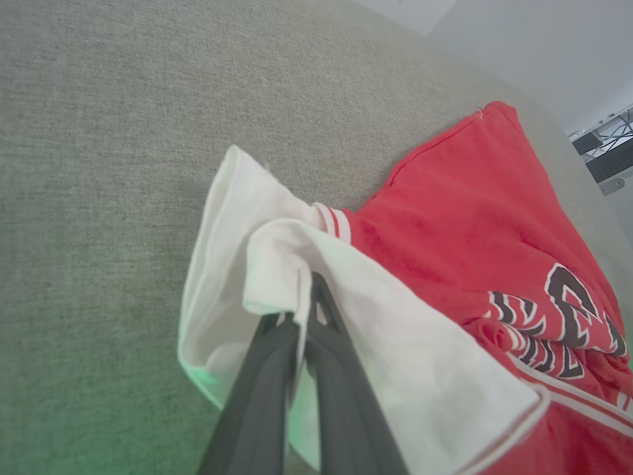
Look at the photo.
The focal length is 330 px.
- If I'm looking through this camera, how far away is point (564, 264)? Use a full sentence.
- Seen from the camera, point (564, 264) lies at a depth of 243 mm.
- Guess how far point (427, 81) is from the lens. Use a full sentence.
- The distance between the camera and point (427, 81) comes out to 294 mm.
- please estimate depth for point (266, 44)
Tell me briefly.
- The z-distance from the camera to point (266, 44) is 197 mm.
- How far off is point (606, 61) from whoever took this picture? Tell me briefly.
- Point (606, 61) is at a depth of 890 mm.
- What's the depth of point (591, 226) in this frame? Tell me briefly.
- The distance from the camera to point (591, 226) is 392 mm.
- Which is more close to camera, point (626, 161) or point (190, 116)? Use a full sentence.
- Of point (626, 161) and point (190, 116), the shallower in depth is point (190, 116).
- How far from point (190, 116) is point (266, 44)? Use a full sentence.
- Taking depth into account, point (266, 44) and point (190, 116) are 85 mm apart.
